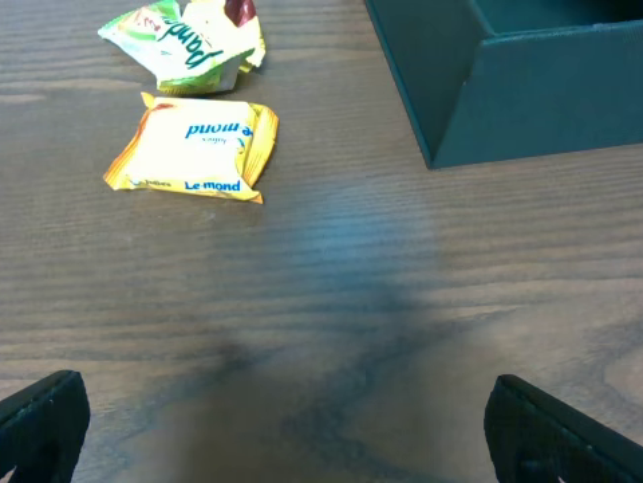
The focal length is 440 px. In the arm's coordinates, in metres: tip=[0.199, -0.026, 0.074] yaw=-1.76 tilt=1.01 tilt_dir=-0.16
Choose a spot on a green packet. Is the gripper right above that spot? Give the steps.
Green packet: pixel (192, 58)
Where the gripper would land: (287, 444)
Gap right in the picture ≈ -0.052 m
Gap up in the picture ≈ 0.187 m
Picture right, in the arm's axes = (cos(yaw), sin(yaw)) = (cos(-1.76), sin(-1.76)) = (-0.188, -0.982)
Picture up, in the arm's axes = (-sin(yaw), cos(yaw)) = (0.982, -0.188)
Move = gap right × picture right + gap up × picture up = -0.052 × (-0.188, -0.982) + 0.187 × (0.982, -0.188) = (0.193, 0.016) m
Goal = tip + move = (0.199, -0.026) + (0.193, 0.016) = (0.392, -0.010) m
Length of the move = √(0.193² + 0.016²) = 0.194 m
Lined up (within 0.02 m)? 0.194 ≥ 0.02, so no
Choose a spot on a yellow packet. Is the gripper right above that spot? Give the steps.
Yellow packet: pixel (197, 149)
Where the gripper would land: (287, 444)
Gap right in the picture ≈ -0.044 m
Gap up in the picture ≈ 0.131 m
Picture right, in the arm's axes = (cos(yaw), sin(yaw)) = (cos(-1.76), sin(-1.76)) = (-0.188, -0.982)
Picture up, in the arm's axes = (-sin(yaw), cos(yaw)) = (0.982, -0.188)
Move = gap right × picture right + gap up × picture up = -0.044 × (-0.188, -0.982) + 0.131 × (0.982, -0.188) = (0.137, 0.019) m
Goal = tip + move = (0.199, -0.026) + (0.137, 0.019) = (0.336, -0.007) m
Length of the move = √(0.137² + 0.019²) = 0.138 m
Lined up (within 0.02 m)? 0.138 ≥ 0.02, so no
